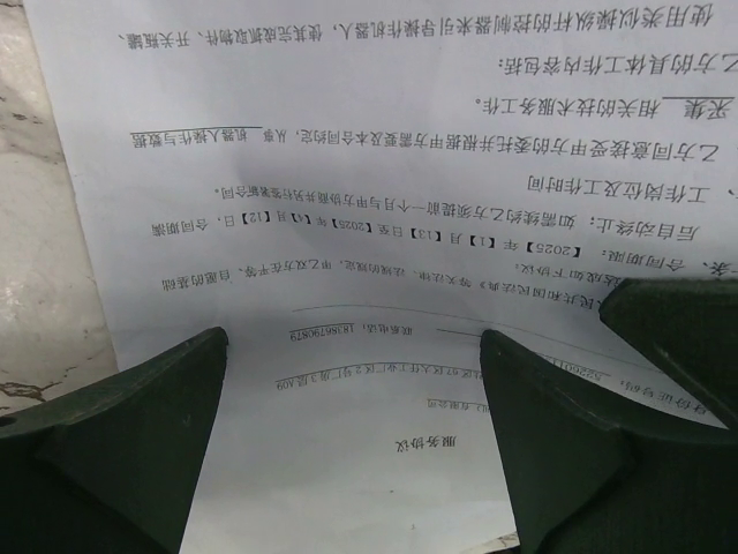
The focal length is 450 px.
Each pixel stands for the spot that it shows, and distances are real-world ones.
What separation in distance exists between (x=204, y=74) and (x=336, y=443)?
0.138 metres

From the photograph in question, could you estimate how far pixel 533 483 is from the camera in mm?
101

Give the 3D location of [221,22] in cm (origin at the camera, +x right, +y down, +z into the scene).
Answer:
(-4.2, -7.2, 12.3)

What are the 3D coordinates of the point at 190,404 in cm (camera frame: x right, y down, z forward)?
(-4.8, 3.2, 11.9)

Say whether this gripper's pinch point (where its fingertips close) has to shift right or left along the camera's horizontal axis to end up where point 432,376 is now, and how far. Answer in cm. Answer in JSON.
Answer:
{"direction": "right", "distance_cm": 2.9}

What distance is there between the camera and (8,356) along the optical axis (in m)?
0.133

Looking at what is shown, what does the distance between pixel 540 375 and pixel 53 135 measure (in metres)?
0.143

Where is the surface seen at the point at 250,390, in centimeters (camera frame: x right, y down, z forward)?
(-4.4, 3.9, 16.3)

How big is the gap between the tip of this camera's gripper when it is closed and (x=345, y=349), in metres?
0.017

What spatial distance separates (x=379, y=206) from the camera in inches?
5.35

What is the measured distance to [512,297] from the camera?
0.142 meters

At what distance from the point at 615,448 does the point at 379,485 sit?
0.480 feet

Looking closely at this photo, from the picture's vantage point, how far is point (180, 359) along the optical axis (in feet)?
0.375

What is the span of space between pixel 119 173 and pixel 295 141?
2.10 inches

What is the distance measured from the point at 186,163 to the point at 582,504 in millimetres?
133

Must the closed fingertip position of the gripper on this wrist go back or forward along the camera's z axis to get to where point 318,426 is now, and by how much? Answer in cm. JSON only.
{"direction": "forward", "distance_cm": 2.6}

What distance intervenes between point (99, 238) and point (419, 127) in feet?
0.328

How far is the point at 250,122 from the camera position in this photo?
0.437ft

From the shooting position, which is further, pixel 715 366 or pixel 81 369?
pixel 81 369

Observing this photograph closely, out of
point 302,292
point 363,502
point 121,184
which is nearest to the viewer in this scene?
point 121,184

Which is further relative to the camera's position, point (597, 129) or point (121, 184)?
point (121, 184)

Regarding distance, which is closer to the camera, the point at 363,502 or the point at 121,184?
the point at 121,184

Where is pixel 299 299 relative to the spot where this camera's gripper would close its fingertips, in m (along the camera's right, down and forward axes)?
(-0.019, -0.013, 0.006)

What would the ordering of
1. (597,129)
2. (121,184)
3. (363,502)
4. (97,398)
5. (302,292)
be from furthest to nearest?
(363,502) > (302,292) > (121,184) > (597,129) > (97,398)

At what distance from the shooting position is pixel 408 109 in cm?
12.3

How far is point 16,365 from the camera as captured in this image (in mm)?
134

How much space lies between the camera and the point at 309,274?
0.501 feet
